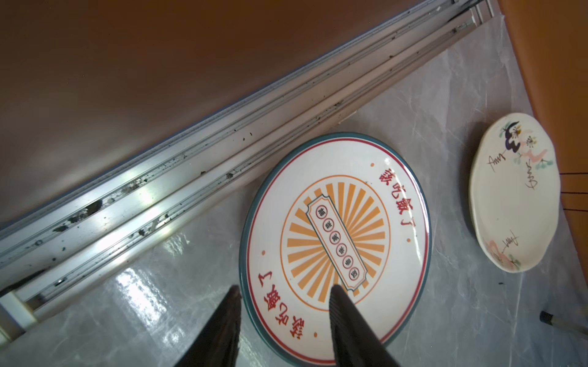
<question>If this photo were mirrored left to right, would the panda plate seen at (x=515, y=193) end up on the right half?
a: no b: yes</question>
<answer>a</answer>
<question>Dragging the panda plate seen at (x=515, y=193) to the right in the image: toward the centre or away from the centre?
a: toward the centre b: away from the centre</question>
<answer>b</answer>
